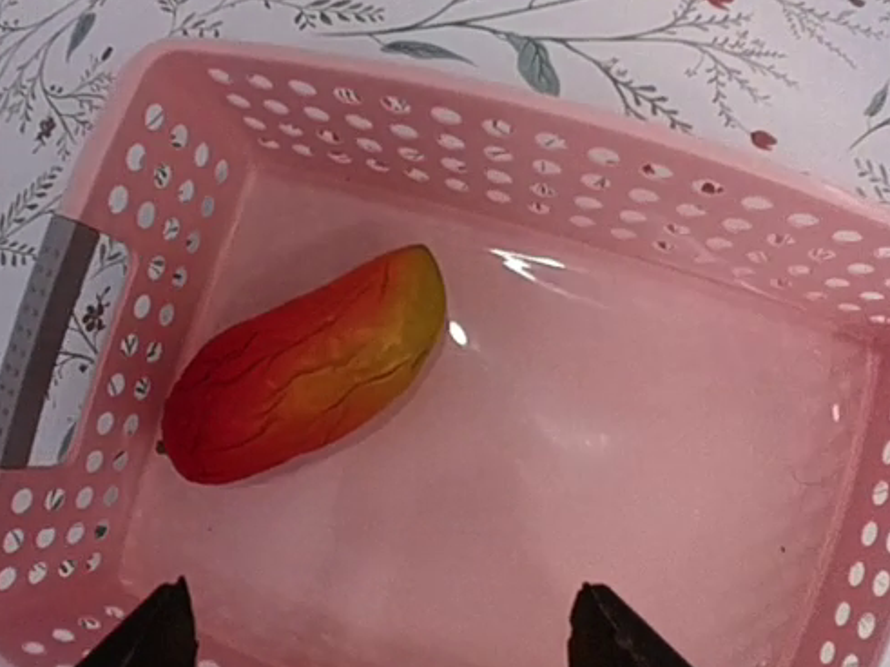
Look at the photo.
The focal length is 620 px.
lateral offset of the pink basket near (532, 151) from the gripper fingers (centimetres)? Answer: 4.2 to the right
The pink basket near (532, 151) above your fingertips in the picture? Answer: yes
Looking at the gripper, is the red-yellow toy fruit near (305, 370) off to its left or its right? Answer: left
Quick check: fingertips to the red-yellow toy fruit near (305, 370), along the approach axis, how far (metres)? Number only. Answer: 0.096
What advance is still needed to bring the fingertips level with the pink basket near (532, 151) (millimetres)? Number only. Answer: 107
